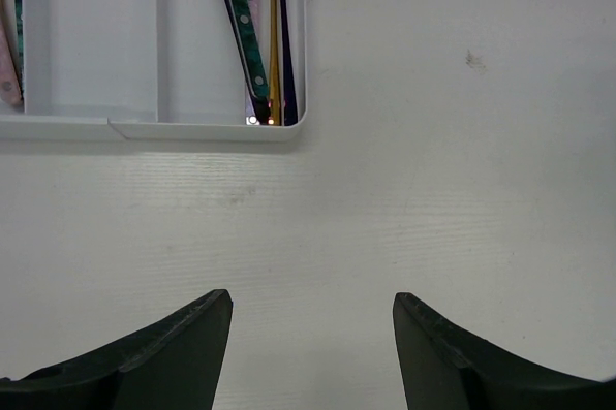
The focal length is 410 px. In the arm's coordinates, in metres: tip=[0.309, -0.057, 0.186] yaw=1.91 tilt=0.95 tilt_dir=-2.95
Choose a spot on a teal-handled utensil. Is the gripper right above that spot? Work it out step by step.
Teal-handled utensil: at (248, 52)
Spot straight below the gripper: (276, 286)
Error right in the image ≈ -0.025 m
Error up in the image ≈ 0.169 m
Image right, in the arm's axes = (cos(yaw), sin(yaw)) = (cos(1.91), sin(1.91)) = (-0.333, 0.943)
Image up, in the arm's axes = (-sin(yaw), cos(yaw)) = (-0.943, -0.333)
Move = error right × image right + error up × image up = -0.025 × (-0.333, 0.943) + 0.169 × (-0.943, -0.333) = (-0.151, -0.080) m
Target = tip + move = (0.309, -0.057) + (-0.151, -0.080) = (0.158, -0.137) m
Distance to move = √((-0.151)² + (-0.080)²) = 0.171 m
Lined up (within 0.02 m)? 0.171 ≥ 0.02, so no
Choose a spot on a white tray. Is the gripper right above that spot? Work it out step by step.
White tray: at (156, 129)
Spot straight below the gripper: (276, 286)
Error right in the image ≈ -0.087 m
Error up in the image ≈ 0.110 m
Image right, in the arm's axes = (cos(yaw), sin(yaw)) = (cos(1.91), sin(1.91)) = (-0.333, 0.943)
Image up, in the arm's axes = (-sin(yaw), cos(yaw)) = (-0.943, -0.333)
Move = error right × image right + error up × image up = -0.087 × (-0.333, 0.943) + 0.110 × (-0.943, -0.333) = (-0.075, -0.119) m
Target = tip + move = (0.309, -0.057) + (-0.075, -0.119) = (0.234, -0.176) m
Distance to move = √((-0.075)² + (-0.119)²) = 0.141 m
Lined up (within 0.02 m)? 0.141 ≥ 0.02, so no
